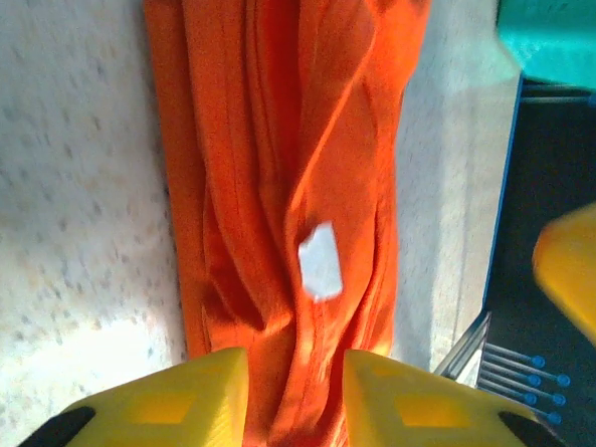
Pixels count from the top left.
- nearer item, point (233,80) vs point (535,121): Point (233,80)
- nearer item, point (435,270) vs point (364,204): Point (364,204)
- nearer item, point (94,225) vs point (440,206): Point (94,225)
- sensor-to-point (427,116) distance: 12.5 inches
